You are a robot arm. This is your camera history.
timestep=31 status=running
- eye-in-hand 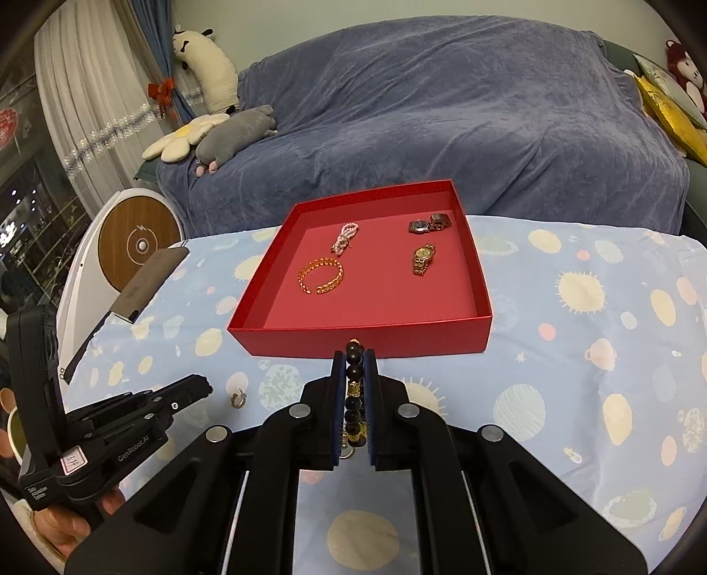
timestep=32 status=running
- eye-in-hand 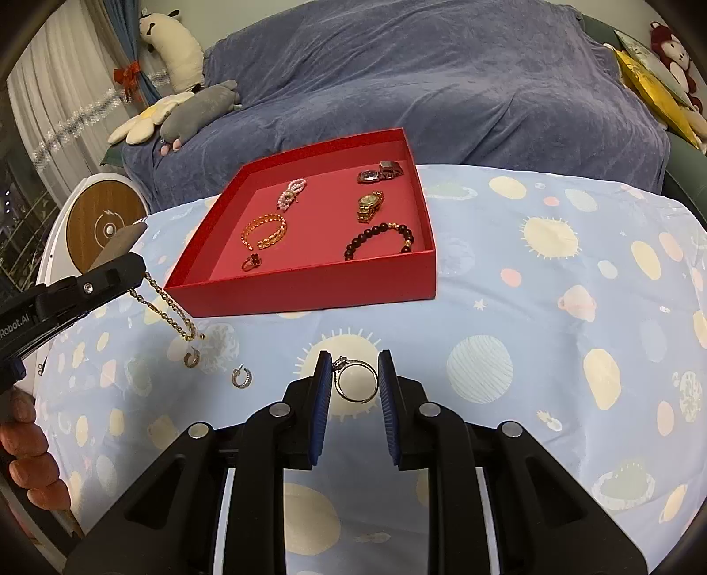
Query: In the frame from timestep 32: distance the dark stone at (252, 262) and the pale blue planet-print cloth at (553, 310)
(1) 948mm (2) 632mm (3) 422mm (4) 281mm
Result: 4
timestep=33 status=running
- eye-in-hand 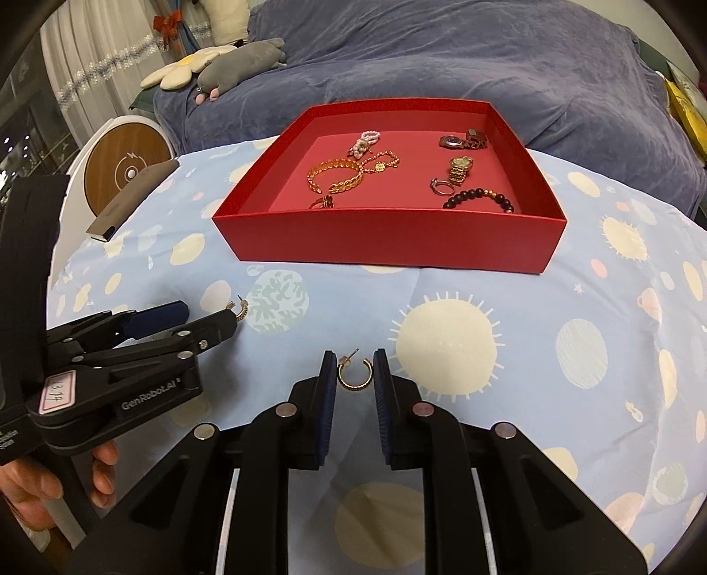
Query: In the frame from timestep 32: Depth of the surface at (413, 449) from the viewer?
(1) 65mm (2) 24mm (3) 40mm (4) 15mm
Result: 1
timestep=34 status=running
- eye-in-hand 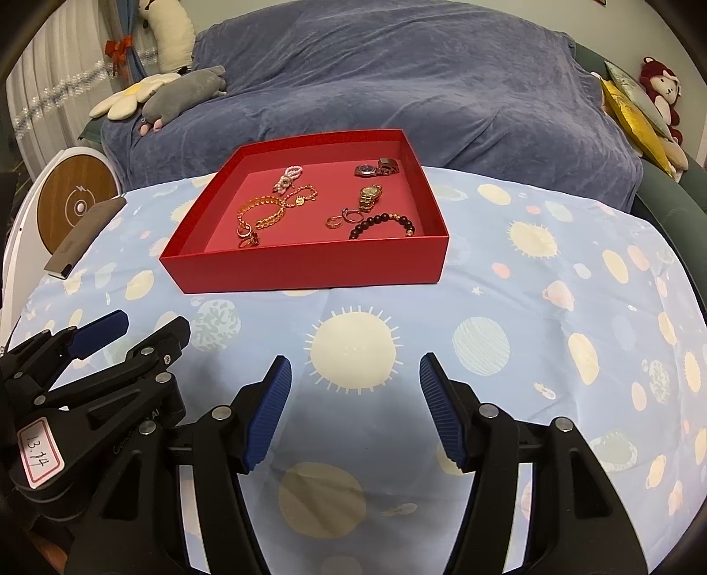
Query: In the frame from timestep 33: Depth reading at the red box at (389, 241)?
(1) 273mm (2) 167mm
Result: 2
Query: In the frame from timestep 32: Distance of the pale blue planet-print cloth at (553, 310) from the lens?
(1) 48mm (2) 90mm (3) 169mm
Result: 3
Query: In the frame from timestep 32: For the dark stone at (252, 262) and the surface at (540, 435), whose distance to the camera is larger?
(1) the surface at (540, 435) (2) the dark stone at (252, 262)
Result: 2
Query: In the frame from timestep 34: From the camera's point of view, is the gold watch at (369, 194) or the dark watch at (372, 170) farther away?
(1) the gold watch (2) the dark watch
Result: 2
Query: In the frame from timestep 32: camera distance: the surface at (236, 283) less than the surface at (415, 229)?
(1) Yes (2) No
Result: 1
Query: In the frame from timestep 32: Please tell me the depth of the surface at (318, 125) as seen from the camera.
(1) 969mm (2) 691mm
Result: 2
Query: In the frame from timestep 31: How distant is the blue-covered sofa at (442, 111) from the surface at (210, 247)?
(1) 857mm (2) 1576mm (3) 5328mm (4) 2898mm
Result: 1
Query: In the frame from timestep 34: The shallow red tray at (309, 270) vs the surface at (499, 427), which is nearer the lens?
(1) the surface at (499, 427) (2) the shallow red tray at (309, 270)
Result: 1
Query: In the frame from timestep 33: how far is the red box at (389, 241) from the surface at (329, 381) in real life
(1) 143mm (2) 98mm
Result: 2
